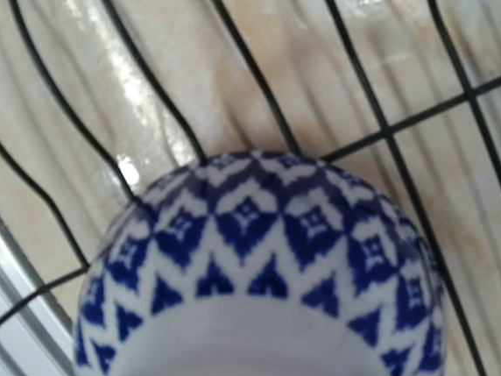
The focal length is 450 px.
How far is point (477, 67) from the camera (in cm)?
13.5
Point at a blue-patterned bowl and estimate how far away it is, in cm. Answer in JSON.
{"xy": [260, 269], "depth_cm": 9.0}
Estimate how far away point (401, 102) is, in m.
0.141
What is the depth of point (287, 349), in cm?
8.4
